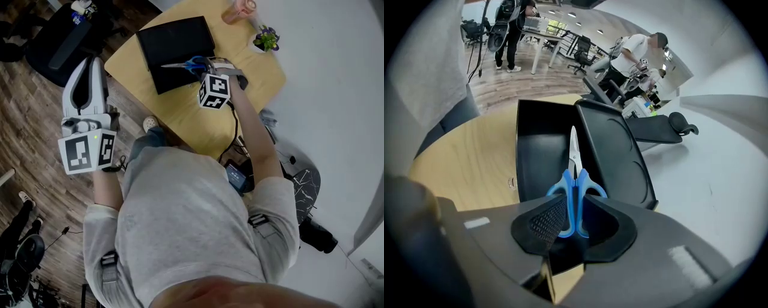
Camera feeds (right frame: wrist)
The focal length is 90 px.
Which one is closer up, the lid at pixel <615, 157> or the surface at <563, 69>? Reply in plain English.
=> For the lid at pixel <615, 157> versus the surface at <563, 69>, closer to the camera is the lid at pixel <615, 157>.
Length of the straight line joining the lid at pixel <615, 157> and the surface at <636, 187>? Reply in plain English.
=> The straight-line distance between the lid at pixel <615, 157> and the surface at <636, 187> is 0.074 meters.
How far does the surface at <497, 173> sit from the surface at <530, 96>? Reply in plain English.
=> The vector from the surface at <530, 96> to the surface at <497, 173> has a length of 1.482 meters.
